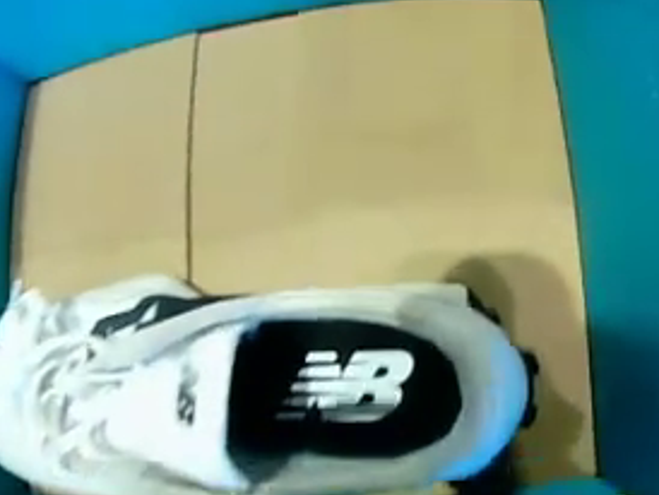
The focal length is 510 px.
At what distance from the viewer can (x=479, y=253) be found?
0.817ft

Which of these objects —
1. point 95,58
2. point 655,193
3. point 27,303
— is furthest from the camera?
point 95,58

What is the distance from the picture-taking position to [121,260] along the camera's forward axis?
28.2 centimetres

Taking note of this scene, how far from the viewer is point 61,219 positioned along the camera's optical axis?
295 millimetres

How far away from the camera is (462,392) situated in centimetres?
12.8

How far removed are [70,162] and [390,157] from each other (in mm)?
206

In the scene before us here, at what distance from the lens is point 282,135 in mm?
276

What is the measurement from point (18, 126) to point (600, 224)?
0.376m

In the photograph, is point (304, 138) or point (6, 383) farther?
point (304, 138)

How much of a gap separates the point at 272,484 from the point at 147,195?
192mm

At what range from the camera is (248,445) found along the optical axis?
160 mm

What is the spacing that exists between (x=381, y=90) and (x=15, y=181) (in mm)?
255

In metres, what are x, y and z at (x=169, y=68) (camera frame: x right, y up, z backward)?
(-0.104, 0.114, -0.297)

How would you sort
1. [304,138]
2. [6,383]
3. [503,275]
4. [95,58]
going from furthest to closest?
1. [95,58]
2. [304,138]
3. [503,275]
4. [6,383]

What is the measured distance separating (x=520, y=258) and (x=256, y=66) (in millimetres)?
186

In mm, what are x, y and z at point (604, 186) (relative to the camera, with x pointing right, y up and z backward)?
(122, 31, -203)

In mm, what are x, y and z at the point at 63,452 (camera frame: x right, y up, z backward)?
(-110, -75, -170)

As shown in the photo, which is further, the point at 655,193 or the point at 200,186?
the point at 200,186

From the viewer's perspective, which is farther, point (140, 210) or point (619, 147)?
point (140, 210)

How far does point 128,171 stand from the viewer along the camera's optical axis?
290 millimetres

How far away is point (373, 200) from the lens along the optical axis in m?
0.262

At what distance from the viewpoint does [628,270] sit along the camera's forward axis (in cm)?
18.3

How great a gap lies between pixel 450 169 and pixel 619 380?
0.446 feet
